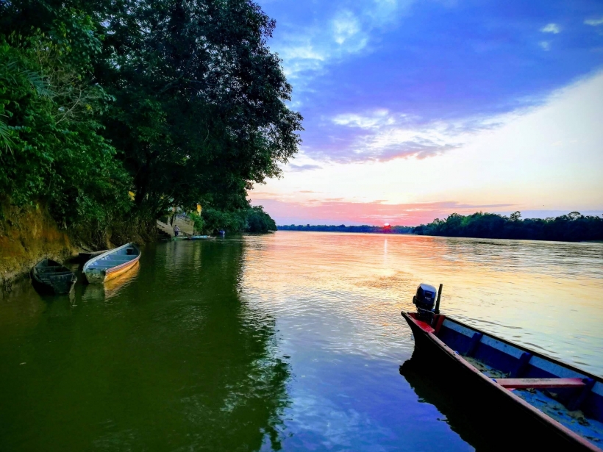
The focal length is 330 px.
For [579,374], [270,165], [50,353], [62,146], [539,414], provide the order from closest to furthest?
[539,414], [579,374], [50,353], [62,146], [270,165]

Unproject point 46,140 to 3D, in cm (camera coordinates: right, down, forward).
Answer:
(-649, -219, 831)

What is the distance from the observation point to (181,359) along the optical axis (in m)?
6.40

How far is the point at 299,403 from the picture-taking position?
5.11m

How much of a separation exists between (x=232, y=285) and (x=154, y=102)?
34.0 feet

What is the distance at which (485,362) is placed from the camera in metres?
6.20

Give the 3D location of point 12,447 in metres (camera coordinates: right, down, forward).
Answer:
(-3.35, 2.56, 3.78)

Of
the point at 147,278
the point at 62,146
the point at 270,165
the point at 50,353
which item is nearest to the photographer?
the point at 50,353

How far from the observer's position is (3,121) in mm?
6859

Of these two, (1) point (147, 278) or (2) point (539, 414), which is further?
(1) point (147, 278)

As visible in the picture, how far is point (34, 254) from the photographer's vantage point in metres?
13.2

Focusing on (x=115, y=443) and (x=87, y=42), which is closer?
(x=115, y=443)

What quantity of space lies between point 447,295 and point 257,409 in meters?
11.9

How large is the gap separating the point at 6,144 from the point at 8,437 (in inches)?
221

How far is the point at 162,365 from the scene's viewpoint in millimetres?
6090

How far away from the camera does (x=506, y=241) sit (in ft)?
260

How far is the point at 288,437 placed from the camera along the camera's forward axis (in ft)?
14.1

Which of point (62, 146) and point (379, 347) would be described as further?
point (62, 146)

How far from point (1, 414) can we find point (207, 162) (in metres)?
17.3

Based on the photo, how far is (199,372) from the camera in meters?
5.90

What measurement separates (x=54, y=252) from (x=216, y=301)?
9.81 m

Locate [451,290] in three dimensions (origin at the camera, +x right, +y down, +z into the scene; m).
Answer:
(7.10, 3.05, 15.40)

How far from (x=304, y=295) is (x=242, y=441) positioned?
8.90 m
